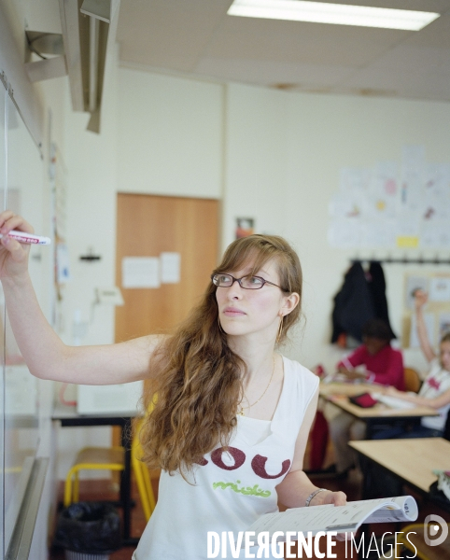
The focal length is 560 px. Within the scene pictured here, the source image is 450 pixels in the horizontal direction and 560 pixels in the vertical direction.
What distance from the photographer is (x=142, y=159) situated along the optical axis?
438cm

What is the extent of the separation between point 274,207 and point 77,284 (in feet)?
5.84

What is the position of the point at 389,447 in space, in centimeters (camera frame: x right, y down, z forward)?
(77, 78, 261)

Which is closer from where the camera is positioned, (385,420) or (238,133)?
(385,420)

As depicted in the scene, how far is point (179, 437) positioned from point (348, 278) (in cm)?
375

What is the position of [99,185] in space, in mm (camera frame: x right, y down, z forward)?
(-906, -684, 4020)

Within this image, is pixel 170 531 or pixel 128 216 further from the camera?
pixel 128 216

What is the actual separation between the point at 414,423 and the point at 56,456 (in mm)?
2221

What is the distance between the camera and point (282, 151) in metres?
4.75

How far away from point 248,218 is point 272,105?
0.98m

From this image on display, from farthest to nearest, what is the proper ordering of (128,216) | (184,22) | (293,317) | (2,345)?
(128,216) > (184,22) > (293,317) > (2,345)

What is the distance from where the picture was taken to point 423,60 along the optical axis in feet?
12.4

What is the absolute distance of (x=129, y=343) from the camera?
134cm

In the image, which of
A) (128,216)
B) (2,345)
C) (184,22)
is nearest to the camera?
(2,345)

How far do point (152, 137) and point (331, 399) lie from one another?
241cm

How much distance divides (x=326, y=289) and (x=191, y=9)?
269cm

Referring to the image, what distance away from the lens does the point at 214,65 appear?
4105 millimetres

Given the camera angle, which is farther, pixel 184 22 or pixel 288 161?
pixel 288 161

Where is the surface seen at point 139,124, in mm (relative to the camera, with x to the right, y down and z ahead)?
(-666, -1212, 4344)

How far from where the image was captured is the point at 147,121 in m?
4.36

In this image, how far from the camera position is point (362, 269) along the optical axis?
491cm

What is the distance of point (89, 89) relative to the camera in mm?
2314

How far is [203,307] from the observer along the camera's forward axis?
153 centimetres
